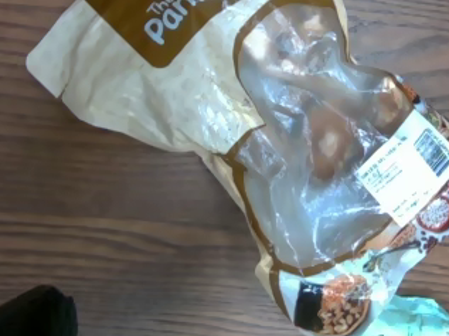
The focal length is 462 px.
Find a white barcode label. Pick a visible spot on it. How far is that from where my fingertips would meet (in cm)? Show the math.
Where the fingertips would meet: at (285, 314), depth ~ 9.5 cm
White barcode label: at (408, 164), depth ~ 23.1 cm
Ahead = object depth - fingertip depth = 23.1 - 9.5 = 13.6 cm
Right of the fingertips ~ 6.0 cm
Down from the fingertips ~ -2.7 cm
Total distance = sqrt(ahead**2 + right**2 + down**2) = sqrt(13.6**2 + 6.0**2 + (-2.7)**2) = 15.1 cm
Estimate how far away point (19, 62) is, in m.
0.23
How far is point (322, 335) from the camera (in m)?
0.22
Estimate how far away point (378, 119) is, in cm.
23.4
